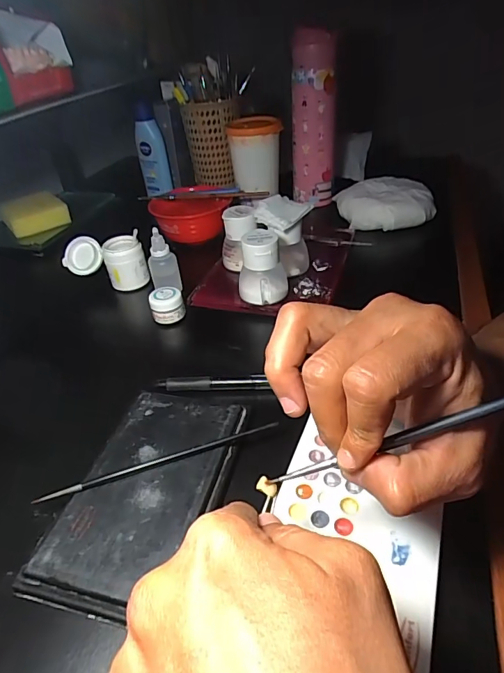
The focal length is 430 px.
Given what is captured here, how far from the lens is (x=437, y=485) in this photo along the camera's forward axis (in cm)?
18.1

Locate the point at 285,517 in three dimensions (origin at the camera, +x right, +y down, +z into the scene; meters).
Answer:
(0.020, 0.106, 0.253)

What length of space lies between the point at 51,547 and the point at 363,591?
0.192m

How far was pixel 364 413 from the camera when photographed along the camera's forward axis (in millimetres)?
176

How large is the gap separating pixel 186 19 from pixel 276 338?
875 mm

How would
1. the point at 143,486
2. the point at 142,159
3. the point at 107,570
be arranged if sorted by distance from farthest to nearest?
the point at 142,159 > the point at 143,486 > the point at 107,570

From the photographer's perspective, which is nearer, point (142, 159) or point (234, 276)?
point (234, 276)

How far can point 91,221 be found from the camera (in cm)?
67.2

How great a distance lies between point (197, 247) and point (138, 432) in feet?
1.049

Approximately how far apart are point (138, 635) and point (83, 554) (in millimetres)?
126

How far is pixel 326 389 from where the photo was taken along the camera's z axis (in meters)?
0.188

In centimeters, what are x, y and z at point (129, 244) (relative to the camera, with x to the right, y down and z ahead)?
(-13.9, -10.3, 48.9)

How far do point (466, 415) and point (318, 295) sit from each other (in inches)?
10.61

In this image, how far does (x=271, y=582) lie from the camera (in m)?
0.131

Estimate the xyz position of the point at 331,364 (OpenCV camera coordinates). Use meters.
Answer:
(0.035, 0.012, 0.189)

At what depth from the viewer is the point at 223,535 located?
0.484 ft

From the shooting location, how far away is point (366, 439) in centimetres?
18.4

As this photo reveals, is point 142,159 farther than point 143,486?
Yes

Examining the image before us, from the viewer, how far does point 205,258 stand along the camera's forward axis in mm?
565

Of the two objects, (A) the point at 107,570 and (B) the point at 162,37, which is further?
(B) the point at 162,37

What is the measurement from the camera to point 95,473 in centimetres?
28.8

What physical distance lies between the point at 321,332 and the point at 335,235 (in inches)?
14.68

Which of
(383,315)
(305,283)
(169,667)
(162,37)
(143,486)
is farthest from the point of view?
(162,37)
